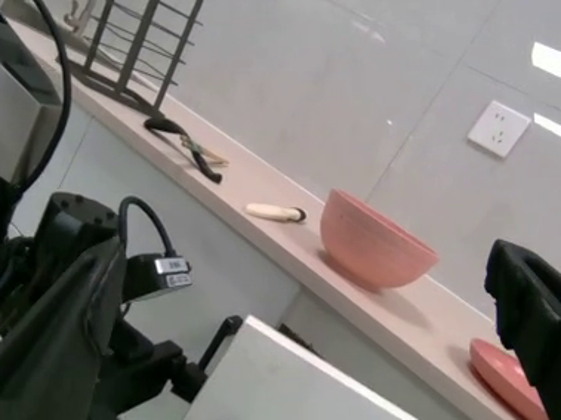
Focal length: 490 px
**Estimate the actual length of the pink bowl at 385,258. [centimetres]**
12.4cm.

**From this photo, how wide is the pink bowl at 385,258 in centimetres?**
6.9cm.

**Let me know the depth of the pink bowl at 385,258. [centimetres]**
48.6cm.

